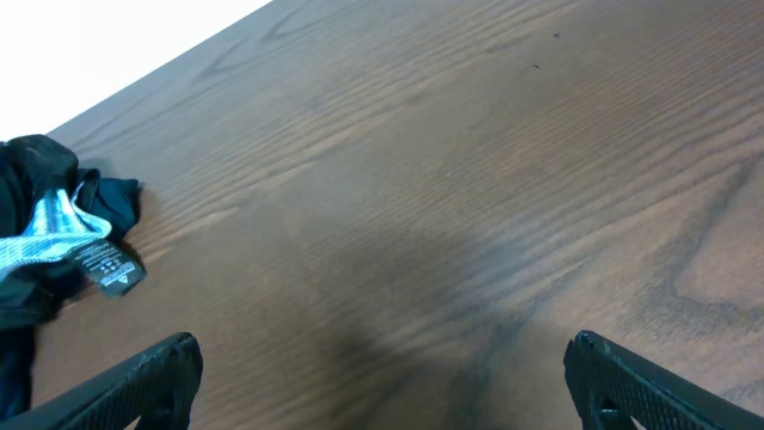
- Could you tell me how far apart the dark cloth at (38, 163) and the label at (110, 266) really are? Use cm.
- 12.3 centimetres
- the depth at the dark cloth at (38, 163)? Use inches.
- 12.7 inches
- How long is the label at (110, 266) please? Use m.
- 0.049 metres
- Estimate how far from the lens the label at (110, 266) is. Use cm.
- 29.0 centimetres
